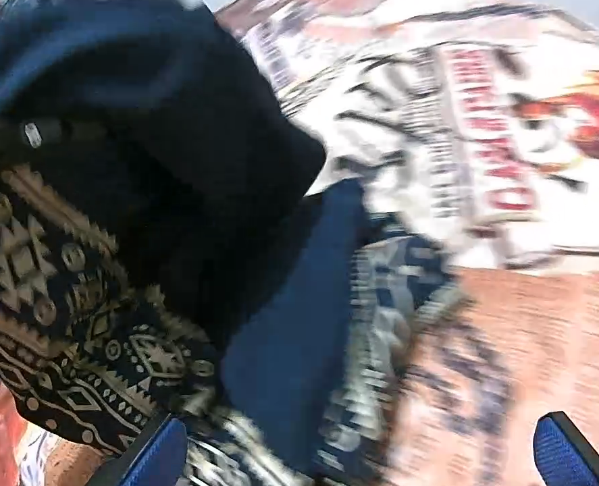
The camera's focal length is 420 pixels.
**Question:** Am I right that pixel (558, 40) is closer to the camera than pixel (417, 257), or not?
**Answer:** No.

**Question:** Am I right that pixel (399, 380) is closer to the camera than pixel (446, 134), or not?
**Answer:** Yes.

**Question:** Am I right that pixel (417, 448) is closer to the camera than pixel (363, 173), or not?
**Answer:** Yes.

**Question:** Distance, pixel (446, 134) to pixel (558, 40), in centimetres?
**Answer:** 27.1

**Question:** Work out how far pixel (417, 257) is from pixel (399, 380). Give it in centimetres.
**Answer:** 7.4

**Question:** What's the depth to pixel (481, 119), in centimetres?
**Answer:** 35.6

**Question:** What is the direct line distance between pixel (363, 173) and pixel (481, 119), in centimetres?
**Answer:** 12.9

